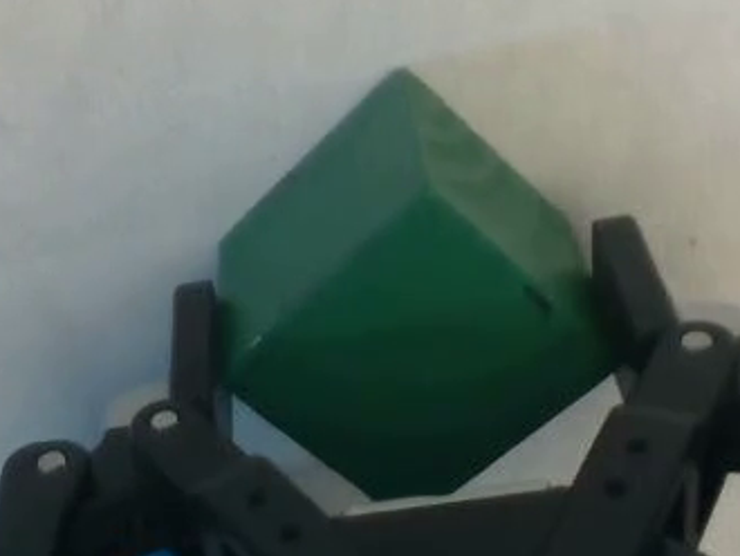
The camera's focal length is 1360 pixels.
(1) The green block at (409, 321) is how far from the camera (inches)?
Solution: Close to 8.8in.
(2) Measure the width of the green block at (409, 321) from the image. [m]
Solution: I'd say 0.067m.
